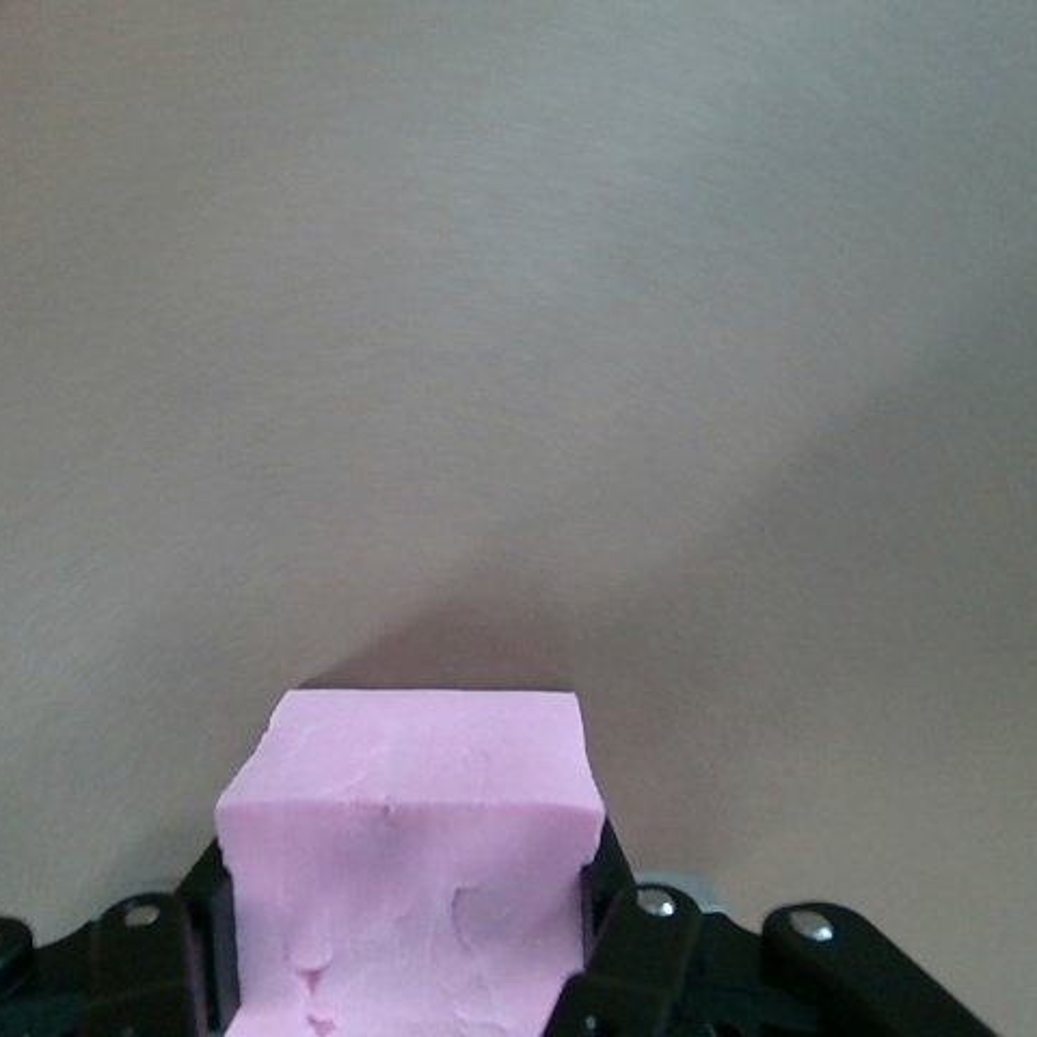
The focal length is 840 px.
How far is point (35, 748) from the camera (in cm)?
18.4
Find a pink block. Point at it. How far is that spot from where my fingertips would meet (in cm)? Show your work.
Where the fingertips would meet: at (421, 826), depth ≈ 16.4 cm
Pink block: at (411, 832), depth ≈ 12.6 cm
Ahead = object depth - fingertip depth = 12.6 - 16.4 = -3.8 cm
Right of the fingertips ≈ 0.1 cm
Down from the fingertips ≈ -1.3 cm
Total distance = √(ahead² + right² + down²) = √((-3.8)² + 0.1² + (-1.3)²) = 4.0 cm
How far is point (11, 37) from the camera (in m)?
0.171
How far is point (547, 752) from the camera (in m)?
0.146
